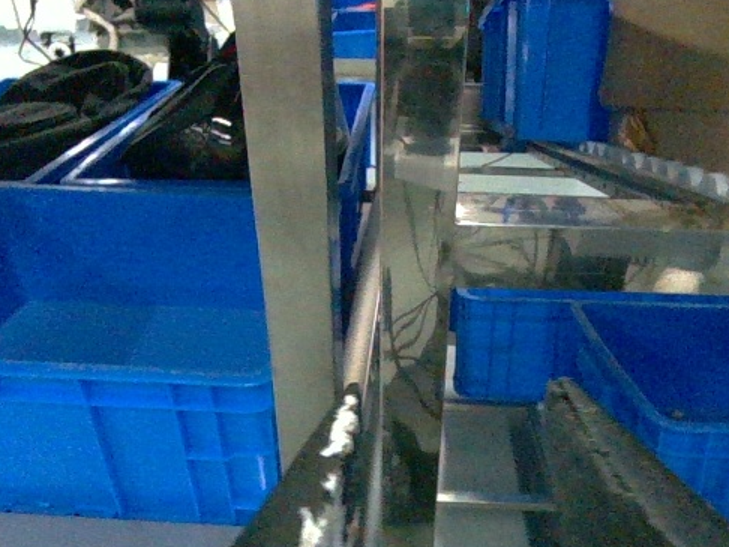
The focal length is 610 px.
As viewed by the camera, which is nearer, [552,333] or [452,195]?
[452,195]

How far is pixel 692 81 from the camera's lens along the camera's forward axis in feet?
1.415

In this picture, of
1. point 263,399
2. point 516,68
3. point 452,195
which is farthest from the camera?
point 516,68

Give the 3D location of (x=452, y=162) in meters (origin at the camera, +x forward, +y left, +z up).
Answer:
(0.290, -0.043, 0.054)

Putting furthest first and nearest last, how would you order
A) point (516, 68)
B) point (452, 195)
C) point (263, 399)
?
point (516, 68), point (263, 399), point (452, 195)

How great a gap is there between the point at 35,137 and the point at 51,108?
19.6cm

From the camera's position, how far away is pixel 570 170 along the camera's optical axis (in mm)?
702

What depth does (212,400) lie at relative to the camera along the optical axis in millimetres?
439

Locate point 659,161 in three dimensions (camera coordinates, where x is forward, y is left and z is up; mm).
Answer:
(490, -247, 94)

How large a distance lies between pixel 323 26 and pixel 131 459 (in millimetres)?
360

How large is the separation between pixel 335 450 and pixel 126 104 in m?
1.190

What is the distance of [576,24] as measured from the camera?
0.645 meters

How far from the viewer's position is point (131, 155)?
84.7cm

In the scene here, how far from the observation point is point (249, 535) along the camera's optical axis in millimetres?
69

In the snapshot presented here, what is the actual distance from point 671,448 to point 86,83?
4.044 feet

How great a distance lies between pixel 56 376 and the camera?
0.439m

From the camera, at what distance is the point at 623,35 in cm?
59.7

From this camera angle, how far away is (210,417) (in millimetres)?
452

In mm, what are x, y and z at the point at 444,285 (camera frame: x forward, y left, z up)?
(323, -43, -6)

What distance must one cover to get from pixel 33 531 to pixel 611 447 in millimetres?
547

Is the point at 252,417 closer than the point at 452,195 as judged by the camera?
No

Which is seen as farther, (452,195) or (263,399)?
(263,399)

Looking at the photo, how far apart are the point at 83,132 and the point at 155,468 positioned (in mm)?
740
